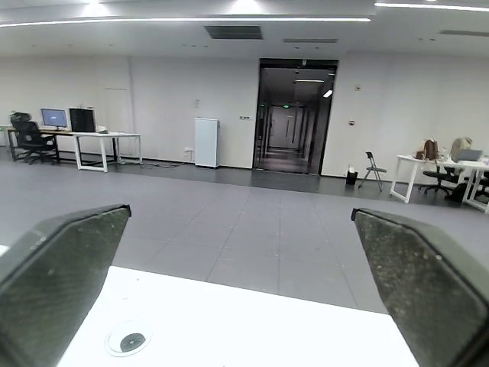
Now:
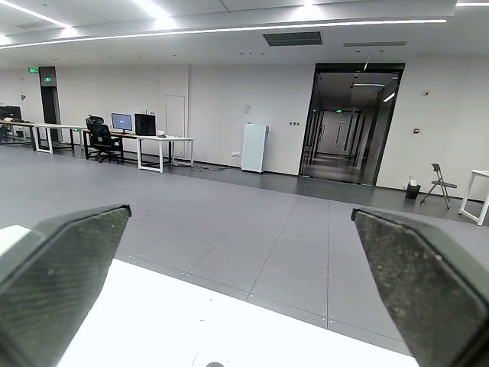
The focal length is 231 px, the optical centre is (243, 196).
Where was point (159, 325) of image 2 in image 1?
hidden
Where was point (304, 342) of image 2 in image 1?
[228, 302]
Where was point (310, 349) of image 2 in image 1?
[233, 306]
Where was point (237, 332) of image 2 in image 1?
[162, 303]
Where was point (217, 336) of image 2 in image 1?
[140, 309]
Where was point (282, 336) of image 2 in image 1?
[208, 300]
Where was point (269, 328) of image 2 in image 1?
[196, 295]
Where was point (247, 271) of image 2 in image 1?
[202, 264]
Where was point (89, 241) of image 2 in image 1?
on the gripper
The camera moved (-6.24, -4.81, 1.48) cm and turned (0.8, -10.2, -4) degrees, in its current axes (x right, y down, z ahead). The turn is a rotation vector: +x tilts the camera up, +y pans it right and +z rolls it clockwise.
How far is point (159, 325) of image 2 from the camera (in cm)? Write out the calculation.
In image 1: hidden, so can't triangulate
Estimated depth ≈ 36.7 cm
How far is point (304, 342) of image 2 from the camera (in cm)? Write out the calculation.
In image 1: (228, 302)
Lens distortion: small
With the camera's turn undone = (228, 302) rotated by (-0.8, 10.2, 4) degrees = (262, 306)
Disparity in x = 262 - 304 = -42 px
Pixels from centre = 262 - 243 = 19 px
Depth = (focal length · move right - pixels from centre · move ahead) / disparity = (231 · (-6.24) - 19 · 1.48) / (-42) = (-1441.44 - 28.12) / (-42) = -1469.56 / (-42) = 35.0 cm
